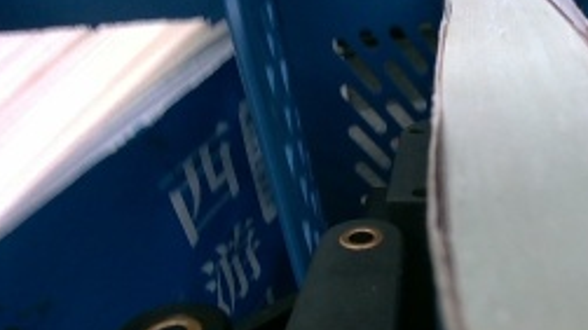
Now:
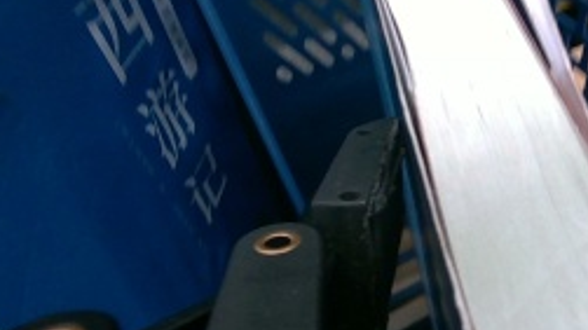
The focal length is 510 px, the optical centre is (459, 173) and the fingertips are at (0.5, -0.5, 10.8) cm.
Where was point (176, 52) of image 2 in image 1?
[259, 200]
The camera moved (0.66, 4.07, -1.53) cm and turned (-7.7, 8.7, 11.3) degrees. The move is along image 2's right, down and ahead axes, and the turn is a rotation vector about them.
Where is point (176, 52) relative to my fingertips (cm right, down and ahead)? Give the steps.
In image 1: (259, 200)
Lens distortion: small
Without the rotation = (259, 200) rotated by (7.7, -8.7, -11.3) degrees = (168, 181)
Disparity in y = 181 - 52 = 129 px
Pixels from centre = 181 - 173 = 8 px
Depth = (focal length * move down - pixels from centre * move ahead) / disparity = (510 * 4.07 - 8 * (-1.53)) / 129 = (2075.7 - (-12.24)) / 129 = 2087.94 / 129 = 16.2 cm
Right of the camera = (x - centre x) * depth / focal length = (176 - 459) * 16.2 / 510 = -9.0 cm
Down from the camera = (y - centre y) * depth / focal length = (52 - 173) * 16.2 / 510 = -3.8 cm
From the fingertips = (right, down, depth) - fingertips = (-9.0, -3.8, 16.2) - (0.5, -0.5, 10.8) = (-9.5, -3.3, 5.4) cm
Would the fingertips close on that exact spot? no
